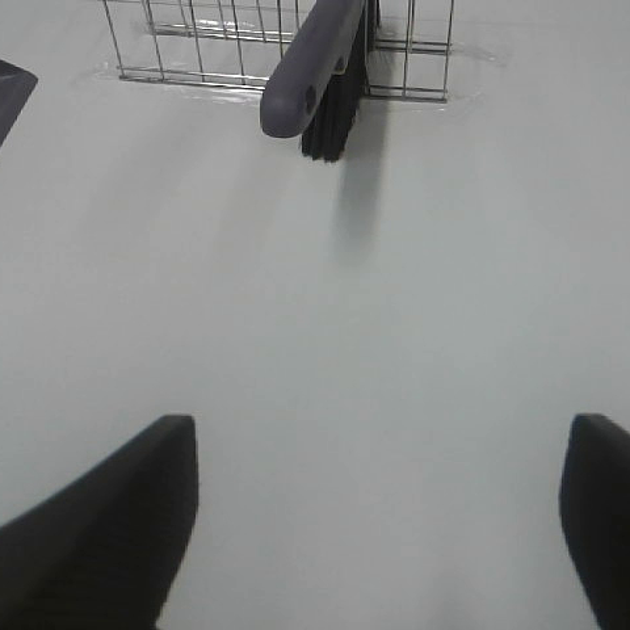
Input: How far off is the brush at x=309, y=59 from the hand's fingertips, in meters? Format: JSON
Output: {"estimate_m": 0.343}
